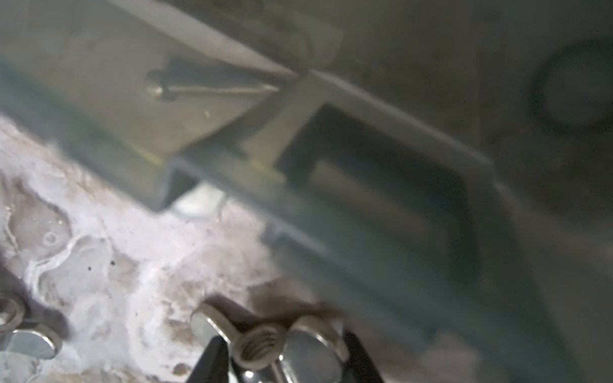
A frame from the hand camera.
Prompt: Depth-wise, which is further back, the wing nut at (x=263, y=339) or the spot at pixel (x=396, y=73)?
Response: the wing nut at (x=263, y=339)

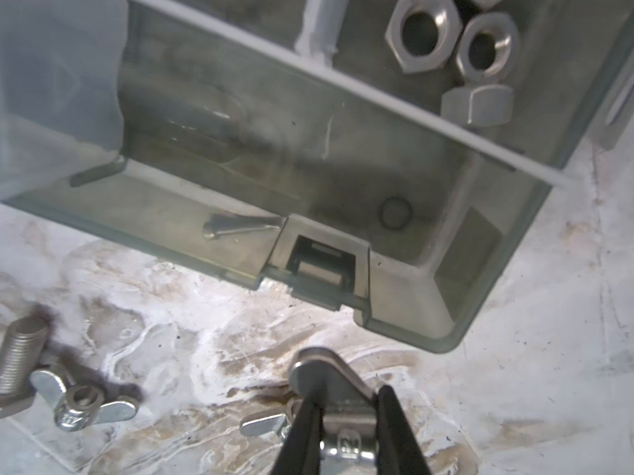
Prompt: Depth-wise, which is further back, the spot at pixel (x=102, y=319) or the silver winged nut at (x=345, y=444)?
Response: the spot at pixel (x=102, y=319)

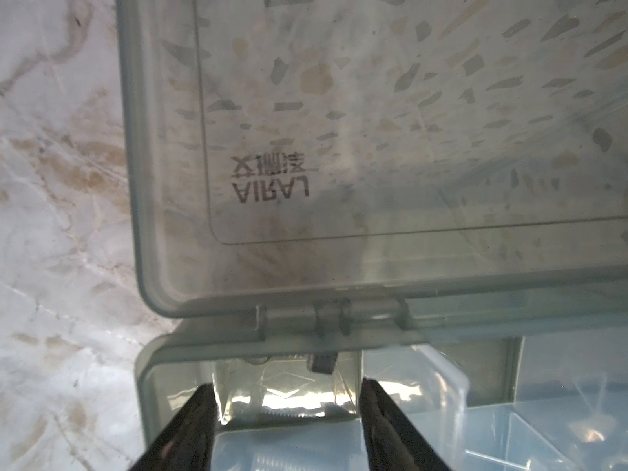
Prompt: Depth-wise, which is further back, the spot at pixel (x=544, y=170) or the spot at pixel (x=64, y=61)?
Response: the spot at pixel (x=544, y=170)

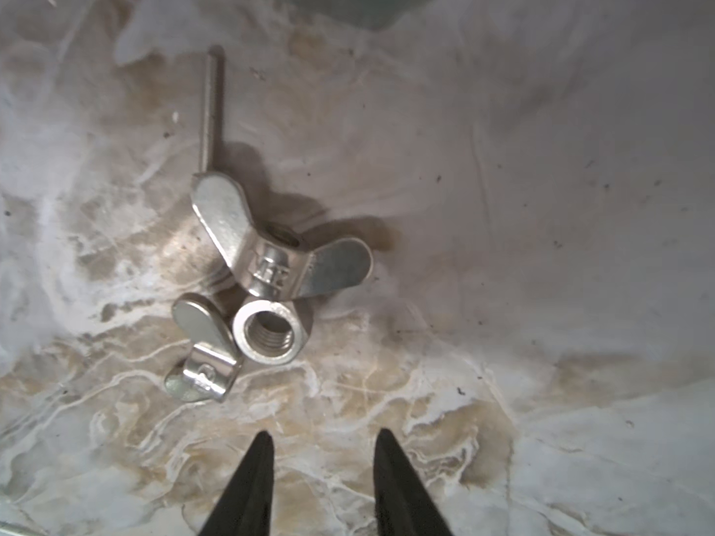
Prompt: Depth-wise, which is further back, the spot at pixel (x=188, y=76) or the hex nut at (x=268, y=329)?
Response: the hex nut at (x=268, y=329)

